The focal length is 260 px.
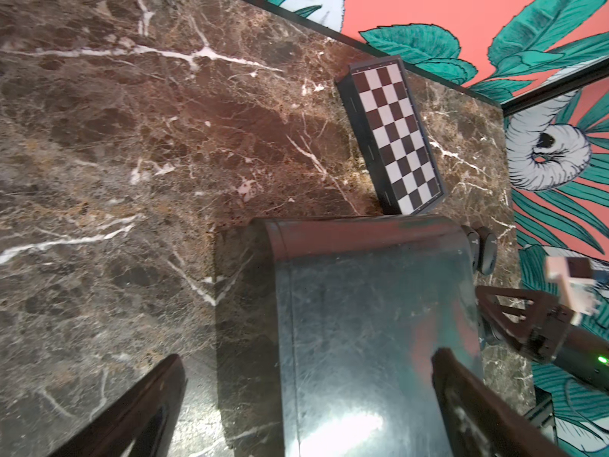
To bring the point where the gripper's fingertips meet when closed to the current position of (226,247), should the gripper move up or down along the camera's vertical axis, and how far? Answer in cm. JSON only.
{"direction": "up", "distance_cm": 2.7}

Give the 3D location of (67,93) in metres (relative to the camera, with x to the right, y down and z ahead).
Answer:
(-0.231, -0.123, 0.248)

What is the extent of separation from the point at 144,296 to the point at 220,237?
9.3cm

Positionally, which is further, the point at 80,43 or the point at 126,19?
the point at 126,19

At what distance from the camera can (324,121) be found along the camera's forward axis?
390 millimetres

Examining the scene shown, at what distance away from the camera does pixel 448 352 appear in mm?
91

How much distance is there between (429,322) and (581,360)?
0.26m

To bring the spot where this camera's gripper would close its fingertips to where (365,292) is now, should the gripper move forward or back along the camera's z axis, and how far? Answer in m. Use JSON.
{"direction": "forward", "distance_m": 0.073}

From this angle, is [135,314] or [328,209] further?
[328,209]

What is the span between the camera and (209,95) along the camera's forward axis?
1.023ft

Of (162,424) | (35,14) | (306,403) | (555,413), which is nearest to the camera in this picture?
(162,424)

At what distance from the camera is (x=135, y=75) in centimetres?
27.6

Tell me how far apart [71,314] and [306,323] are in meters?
0.23

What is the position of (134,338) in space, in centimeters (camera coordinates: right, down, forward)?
(-16.9, 10.3, 26.0)

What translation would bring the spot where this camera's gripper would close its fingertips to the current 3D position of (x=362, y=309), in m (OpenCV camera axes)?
(0.037, 0.001, 0.070)

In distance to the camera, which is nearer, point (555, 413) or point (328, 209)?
point (328, 209)

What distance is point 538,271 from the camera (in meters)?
0.68

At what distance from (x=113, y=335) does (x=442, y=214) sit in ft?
1.78

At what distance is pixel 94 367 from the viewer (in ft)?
0.80

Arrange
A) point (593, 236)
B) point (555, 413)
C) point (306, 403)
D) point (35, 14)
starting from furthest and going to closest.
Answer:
1. point (555, 413)
2. point (593, 236)
3. point (35, 14)
4. point (306, 403)

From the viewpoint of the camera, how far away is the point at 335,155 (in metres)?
0.40

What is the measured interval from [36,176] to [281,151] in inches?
9.76

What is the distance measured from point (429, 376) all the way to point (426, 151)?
1.190 ft

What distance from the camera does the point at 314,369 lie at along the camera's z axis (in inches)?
5.85

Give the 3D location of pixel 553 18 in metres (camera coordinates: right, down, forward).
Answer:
(0.447, -0.352, 0.443)

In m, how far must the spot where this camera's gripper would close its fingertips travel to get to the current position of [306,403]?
0.07

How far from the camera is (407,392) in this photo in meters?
0.18
